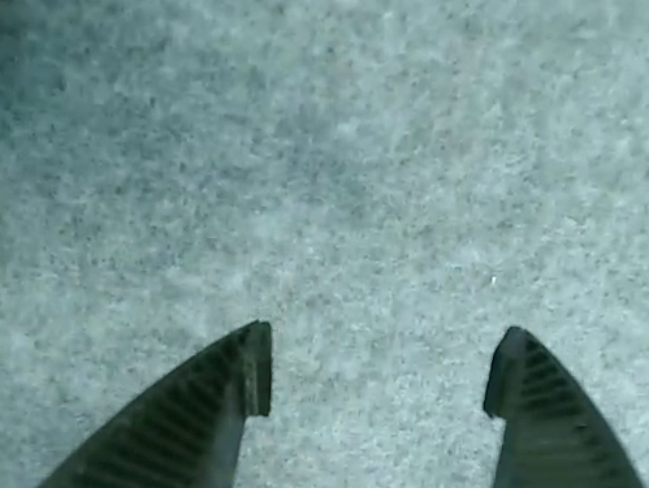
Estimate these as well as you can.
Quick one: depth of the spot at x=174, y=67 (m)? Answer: Roughly 0.149 m from the viewpoint.
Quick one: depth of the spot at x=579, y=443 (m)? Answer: Roughly 0.092 m from the viewpoint.
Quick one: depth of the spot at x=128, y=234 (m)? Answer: Roughly 0.160 m from the viewpoint.
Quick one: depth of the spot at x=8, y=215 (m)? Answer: Roughly 0.157 m from the viewpoint.
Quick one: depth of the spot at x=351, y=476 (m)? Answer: Roughly 0.182 m from the viewpoint.
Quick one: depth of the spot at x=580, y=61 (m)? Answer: Roughly 0.152 m from the viewpoint.
